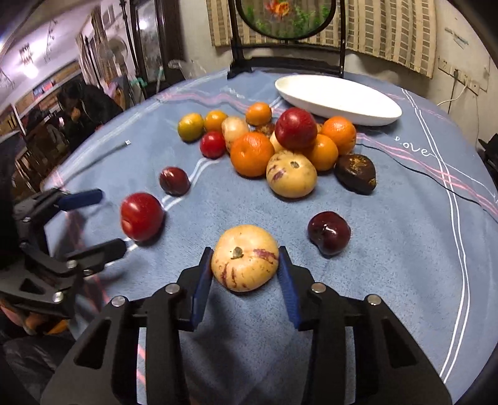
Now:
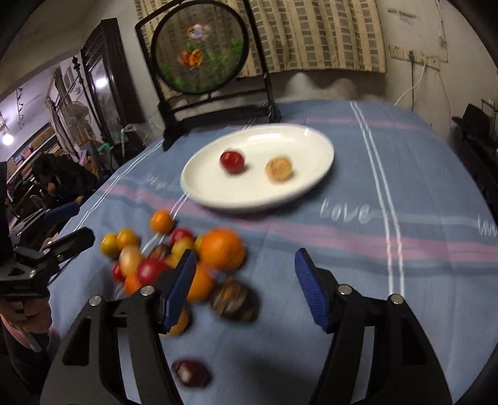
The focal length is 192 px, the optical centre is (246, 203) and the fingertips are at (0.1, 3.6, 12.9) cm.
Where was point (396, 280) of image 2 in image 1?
[451, 194]
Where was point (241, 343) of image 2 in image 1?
[368, 206]
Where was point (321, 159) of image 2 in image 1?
[391, 111]
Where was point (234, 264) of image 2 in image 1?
[352, 143]
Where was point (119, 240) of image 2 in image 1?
[209, 119]
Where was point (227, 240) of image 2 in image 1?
[349, 124]
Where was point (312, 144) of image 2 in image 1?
[382, 101]
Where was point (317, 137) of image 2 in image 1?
[385, 97]
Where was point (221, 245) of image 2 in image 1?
[345, 126]
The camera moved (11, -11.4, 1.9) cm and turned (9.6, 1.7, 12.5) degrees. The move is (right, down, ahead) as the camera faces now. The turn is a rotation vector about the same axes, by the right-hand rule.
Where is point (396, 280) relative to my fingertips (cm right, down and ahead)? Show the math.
Match in image 1: (451, 194)
Lens distortion: too large to triangulate
Estimated depth: about 12.6 cm
Right of the camera: about 13.9 cm
Down from the camera: about 7.2 cm
Offset = (right, down, depth) - fingertips = (13.9, 7.2, 12.6) - (0.1, 3.6, 12.9) = (13.8, 3.6, -0.3) cm
Would closing now pinch that exact spot? no
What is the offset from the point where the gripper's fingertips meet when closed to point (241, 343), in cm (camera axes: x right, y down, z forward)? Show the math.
Match in image 1: (368, 206)
Lens distortion: too large to triangulate
Estimated depth: about 13.1 cm
Right of the camera: about -0.4 cm
Down from the camera: about 11.9 cm
Offset = (right, down, depth) - fingertips = (-0.4, 11.9, 13.1) - (0.1, 3.6, 12.9) = (-0.5, 8.3, 0.2) cm
Would closing now pinch that exact spot? no
